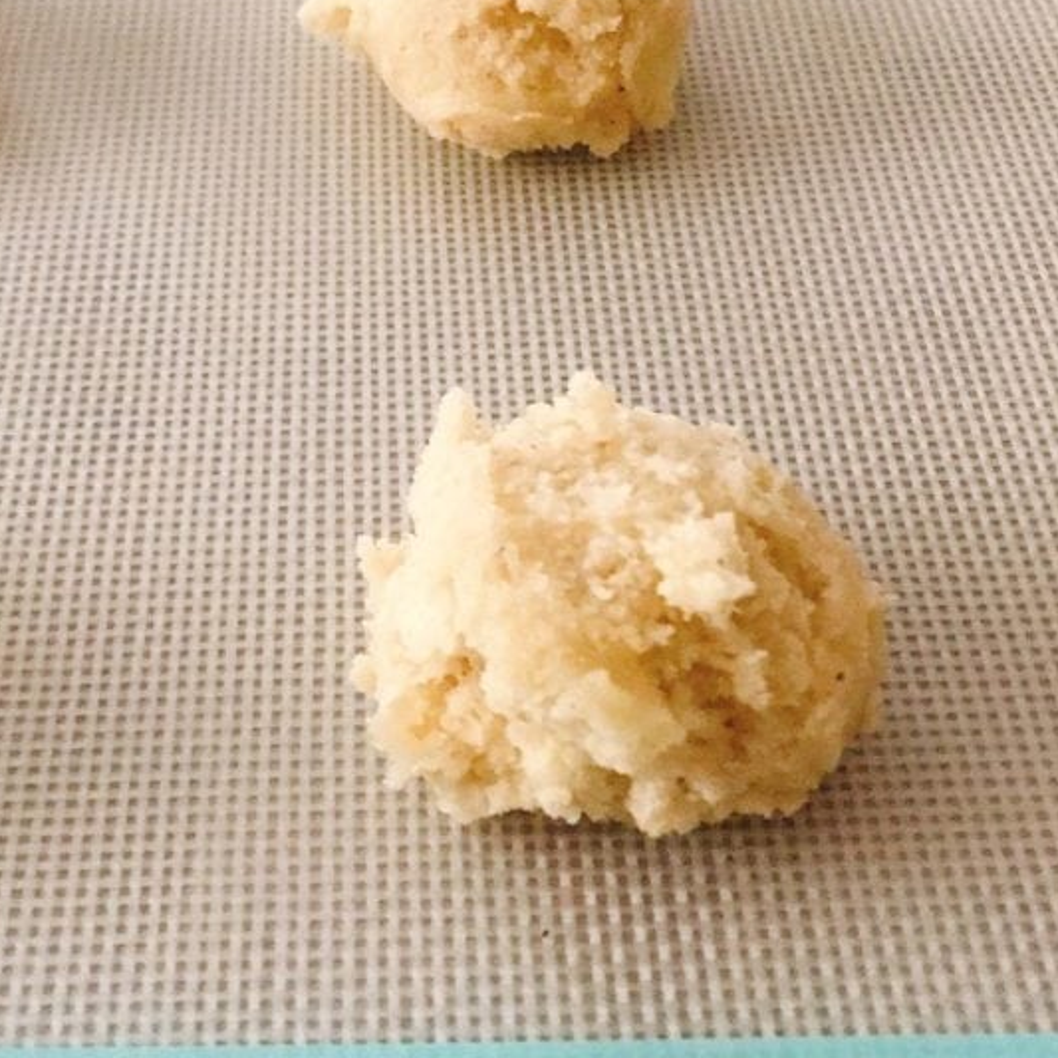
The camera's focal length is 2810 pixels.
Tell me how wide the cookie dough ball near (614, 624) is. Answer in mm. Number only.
45

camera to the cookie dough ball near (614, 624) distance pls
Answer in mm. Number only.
238

